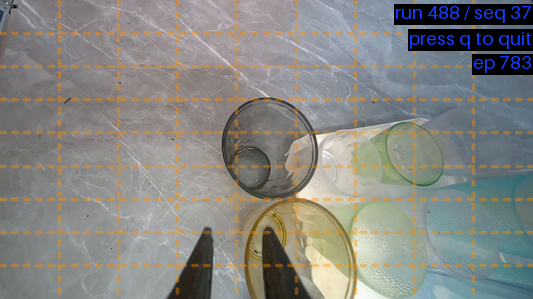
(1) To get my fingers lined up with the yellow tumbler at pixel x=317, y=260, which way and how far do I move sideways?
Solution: 2.4 inches right
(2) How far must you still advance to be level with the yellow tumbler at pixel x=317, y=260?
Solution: about 1.3 inches
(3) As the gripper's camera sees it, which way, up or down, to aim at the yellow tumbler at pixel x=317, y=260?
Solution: down
